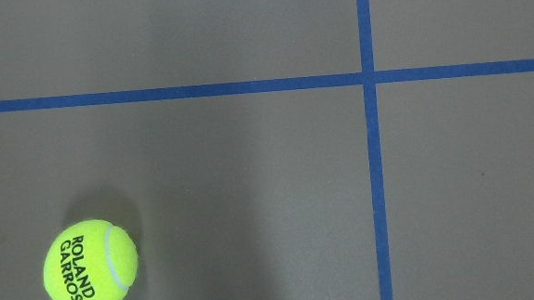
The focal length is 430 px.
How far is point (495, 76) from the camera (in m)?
0.348
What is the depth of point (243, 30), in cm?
36.5
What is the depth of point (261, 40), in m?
0.364
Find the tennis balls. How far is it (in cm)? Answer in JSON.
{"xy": [90, 265], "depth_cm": 30.6}
